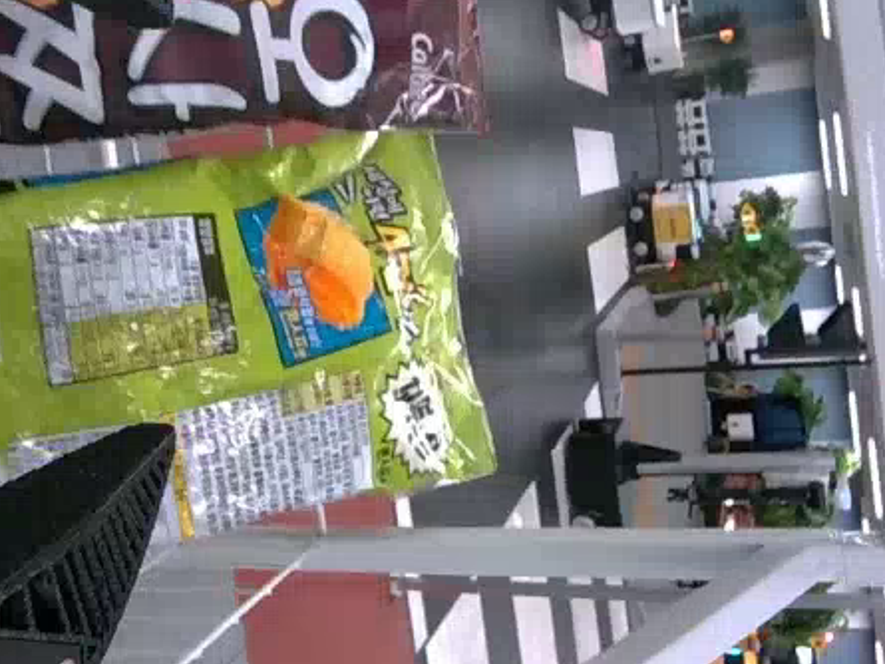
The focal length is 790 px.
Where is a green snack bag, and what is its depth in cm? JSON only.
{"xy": [24, 325], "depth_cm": 27.2}
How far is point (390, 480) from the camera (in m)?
0.331
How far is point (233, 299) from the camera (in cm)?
30.1
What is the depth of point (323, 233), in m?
0.324
